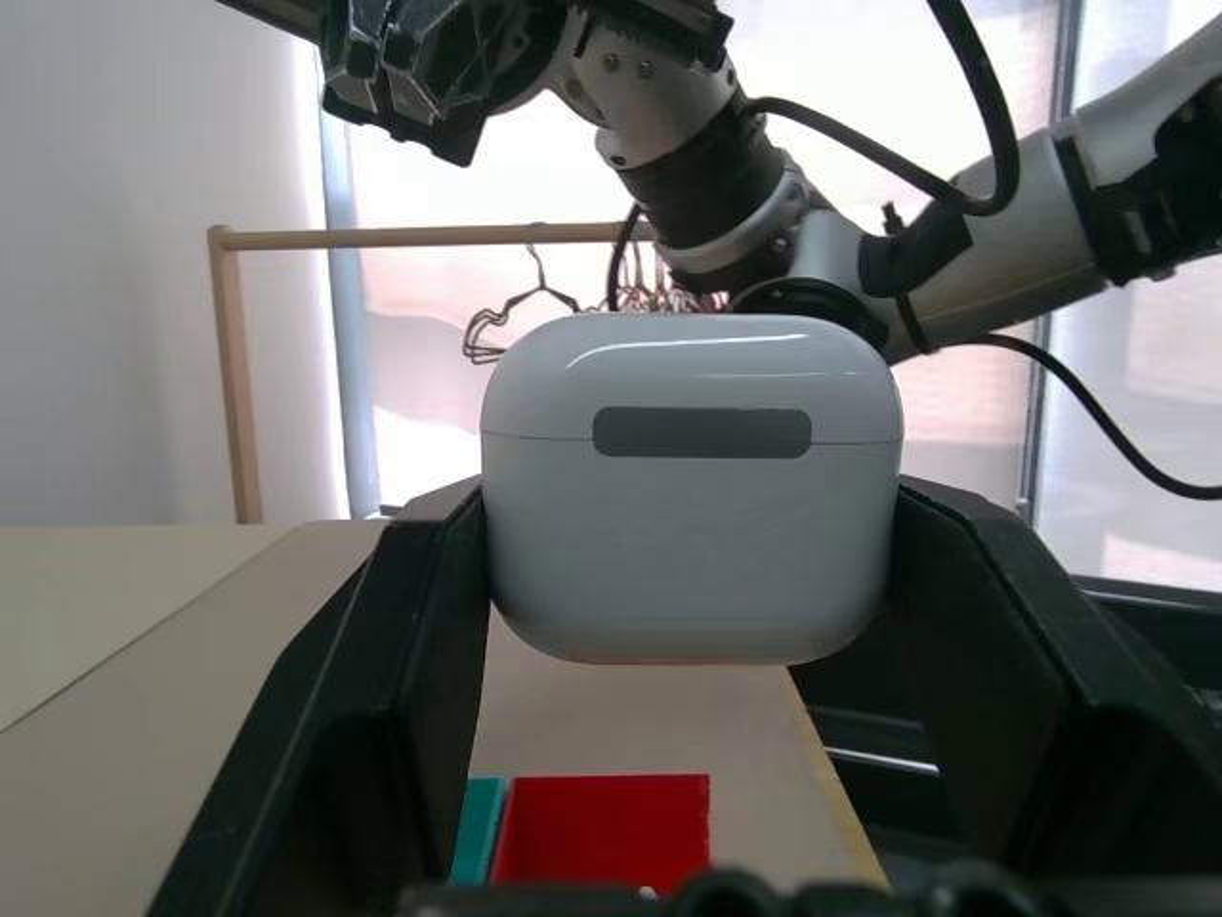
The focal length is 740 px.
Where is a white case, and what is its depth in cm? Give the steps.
Pixel: (694, 469)
Edge pixels: (484, 489), (896, 489)
Size in pixels = 896 − 484 = 412 px
Real size ≈ 5.0 cm
Distance = focal length × real size / size in pixels = 740 × 5.0 / 412 = 9.0 cm
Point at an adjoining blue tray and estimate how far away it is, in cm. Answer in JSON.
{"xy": [485, 791], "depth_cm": 26.1}
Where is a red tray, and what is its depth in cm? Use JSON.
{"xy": [583, 851], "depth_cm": 25.9}
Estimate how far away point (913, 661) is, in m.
0.09
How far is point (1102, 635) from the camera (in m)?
0.06
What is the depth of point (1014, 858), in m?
0.07
